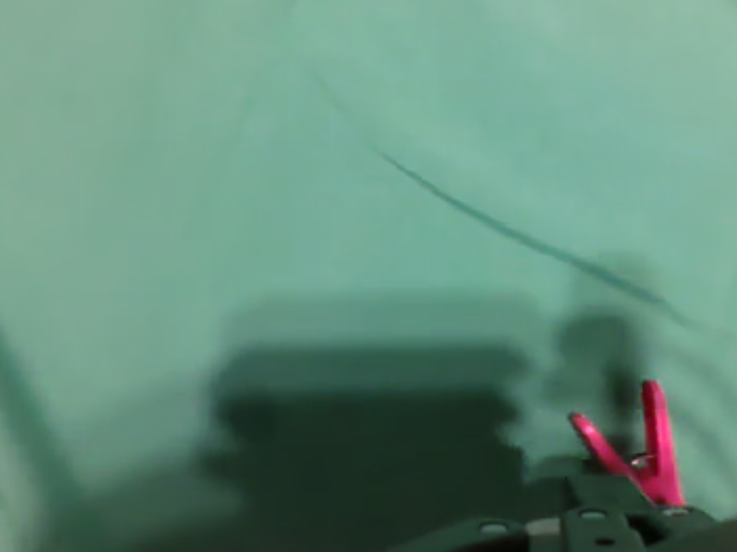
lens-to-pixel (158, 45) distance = 0.299 m
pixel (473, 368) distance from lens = 0.308 m
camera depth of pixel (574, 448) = 0.311 m
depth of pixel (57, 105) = 0.297 m
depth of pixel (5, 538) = 0.299 m
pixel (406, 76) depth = 0.304 m
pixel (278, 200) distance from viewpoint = 0.303 m
